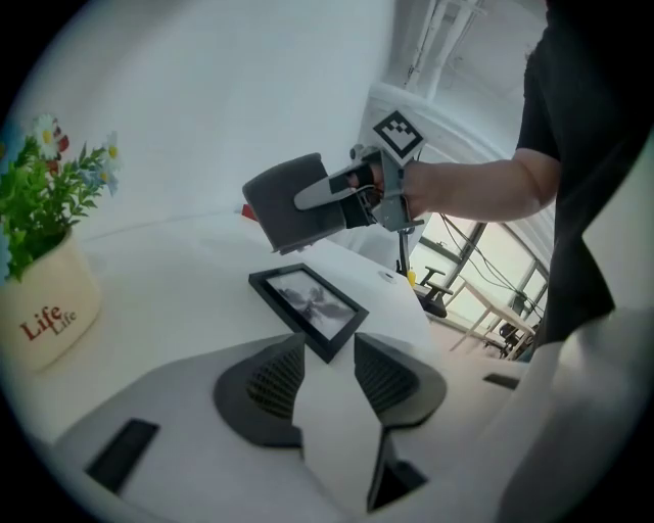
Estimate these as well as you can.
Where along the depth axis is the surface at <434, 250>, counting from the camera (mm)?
1901 mm
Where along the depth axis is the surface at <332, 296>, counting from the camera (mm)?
248 mm
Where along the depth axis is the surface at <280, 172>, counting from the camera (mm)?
184 mm
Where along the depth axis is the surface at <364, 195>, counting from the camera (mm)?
210 mm
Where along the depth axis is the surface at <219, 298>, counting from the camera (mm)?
161 mm
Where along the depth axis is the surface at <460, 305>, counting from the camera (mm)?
1826 mm
